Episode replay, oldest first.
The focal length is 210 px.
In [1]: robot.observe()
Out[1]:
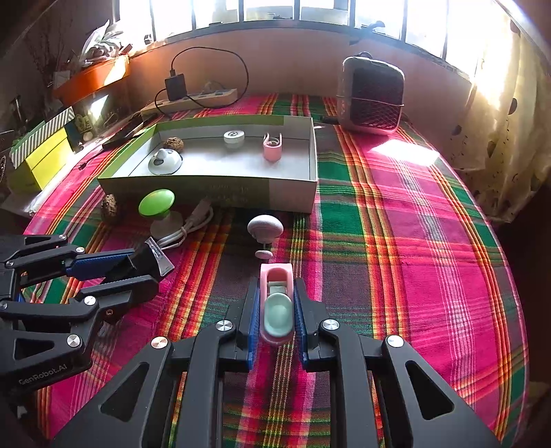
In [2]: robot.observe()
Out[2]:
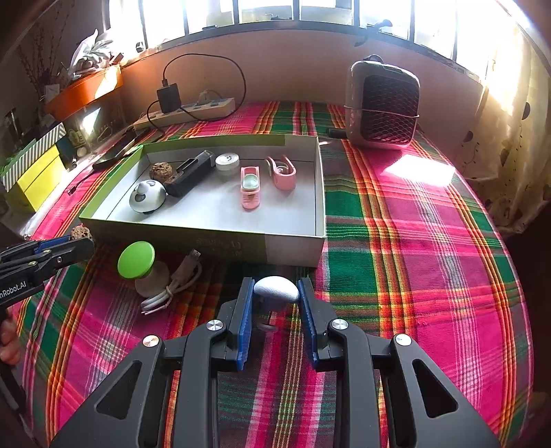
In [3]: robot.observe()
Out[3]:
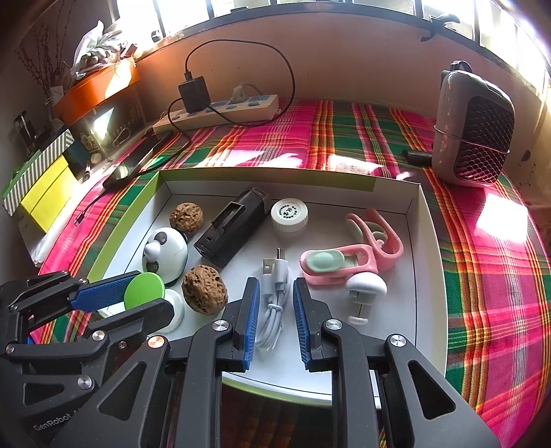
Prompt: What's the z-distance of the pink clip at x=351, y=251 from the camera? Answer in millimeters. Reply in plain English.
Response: Roughly 125 mm from the viewpoint.

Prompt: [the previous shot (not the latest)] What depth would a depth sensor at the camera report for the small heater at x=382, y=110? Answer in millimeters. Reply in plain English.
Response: Close to 225 mm.

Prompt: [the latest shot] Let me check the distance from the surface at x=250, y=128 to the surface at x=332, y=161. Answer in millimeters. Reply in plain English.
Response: ~158 mm

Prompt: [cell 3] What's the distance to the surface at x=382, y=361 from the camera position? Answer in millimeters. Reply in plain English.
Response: The depth is 61 mm.

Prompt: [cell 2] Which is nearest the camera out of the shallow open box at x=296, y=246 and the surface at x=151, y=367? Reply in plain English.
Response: I'd say the surface at x=151, y=367.

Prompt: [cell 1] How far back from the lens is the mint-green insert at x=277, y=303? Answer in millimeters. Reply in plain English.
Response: Roughly 102 mm from the viewpoint.

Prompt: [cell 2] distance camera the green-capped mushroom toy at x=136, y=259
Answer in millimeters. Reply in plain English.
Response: Depth: 127 mm.

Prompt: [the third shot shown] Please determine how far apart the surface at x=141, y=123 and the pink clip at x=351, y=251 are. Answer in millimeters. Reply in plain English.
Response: I'd say 606 mm.

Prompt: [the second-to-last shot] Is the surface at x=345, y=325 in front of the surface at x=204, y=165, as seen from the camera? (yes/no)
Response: Yes.

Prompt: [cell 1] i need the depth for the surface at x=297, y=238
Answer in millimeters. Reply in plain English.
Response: It's about 168 mm away.

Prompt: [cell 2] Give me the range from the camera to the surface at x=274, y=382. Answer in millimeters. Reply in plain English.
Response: Roughly 103 mm.

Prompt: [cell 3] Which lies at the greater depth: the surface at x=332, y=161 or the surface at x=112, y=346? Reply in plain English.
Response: The surface at x=332, y=161 is the farther one.

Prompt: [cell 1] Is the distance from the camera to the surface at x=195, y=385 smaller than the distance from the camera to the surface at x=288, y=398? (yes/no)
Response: Yes.

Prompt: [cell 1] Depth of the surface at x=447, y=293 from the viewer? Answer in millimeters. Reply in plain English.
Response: It's 128 mm away.

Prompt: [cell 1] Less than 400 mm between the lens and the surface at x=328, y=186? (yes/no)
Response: Yes.

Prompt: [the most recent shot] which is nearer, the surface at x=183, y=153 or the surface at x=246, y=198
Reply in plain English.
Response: It looks like the surface at x=246, y=198 is nearer.

